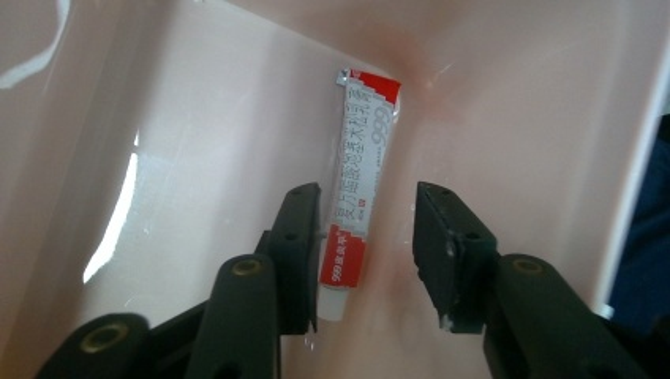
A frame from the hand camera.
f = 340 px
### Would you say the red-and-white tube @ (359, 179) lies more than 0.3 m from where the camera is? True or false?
false

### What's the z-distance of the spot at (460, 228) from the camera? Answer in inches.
3.0 in

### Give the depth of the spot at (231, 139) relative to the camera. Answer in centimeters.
16.8 cm

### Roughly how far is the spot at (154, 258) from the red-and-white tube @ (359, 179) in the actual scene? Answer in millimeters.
108 mm

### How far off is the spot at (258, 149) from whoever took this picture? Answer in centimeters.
17.2 cm

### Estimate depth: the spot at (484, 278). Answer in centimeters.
7.4 cm

